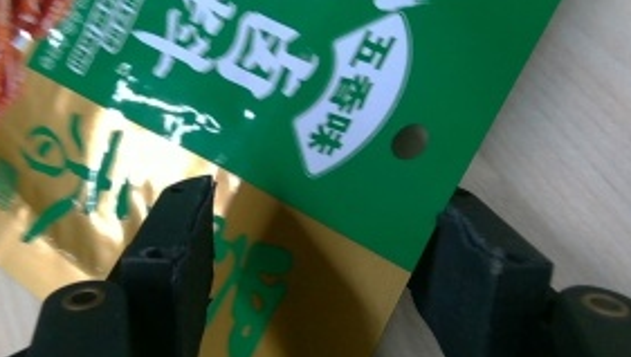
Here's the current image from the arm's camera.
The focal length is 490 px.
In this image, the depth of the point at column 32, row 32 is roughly 14.5 cm.
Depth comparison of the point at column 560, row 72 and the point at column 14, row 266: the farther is the point at column 14, row 266.
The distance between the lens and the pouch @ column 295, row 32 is 12.5 cm.
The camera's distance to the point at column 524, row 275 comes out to 7.2 cm.
